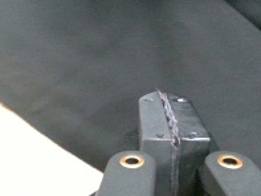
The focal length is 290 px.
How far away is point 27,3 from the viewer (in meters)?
0.153

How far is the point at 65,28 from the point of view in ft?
0.497

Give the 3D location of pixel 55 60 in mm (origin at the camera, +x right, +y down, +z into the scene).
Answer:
(-37, -18, 143)

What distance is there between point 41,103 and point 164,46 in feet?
0.232

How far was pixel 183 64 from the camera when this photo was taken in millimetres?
153

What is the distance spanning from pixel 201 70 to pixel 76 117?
2.74 inches

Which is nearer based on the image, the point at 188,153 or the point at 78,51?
the point at 188,153

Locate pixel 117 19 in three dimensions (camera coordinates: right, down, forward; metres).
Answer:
(-0.007, -0.043, 0.159)

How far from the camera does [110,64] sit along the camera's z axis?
14.8 centimetres

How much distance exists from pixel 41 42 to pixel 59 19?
17mm

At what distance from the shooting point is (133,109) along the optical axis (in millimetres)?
132

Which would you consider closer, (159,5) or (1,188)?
(1,188)

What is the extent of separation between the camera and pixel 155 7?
165mm

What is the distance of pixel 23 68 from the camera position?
5.46 inches

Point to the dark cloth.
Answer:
(224, 53)

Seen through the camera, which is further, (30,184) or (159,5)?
(159,5)

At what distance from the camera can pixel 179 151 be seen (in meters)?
0.078
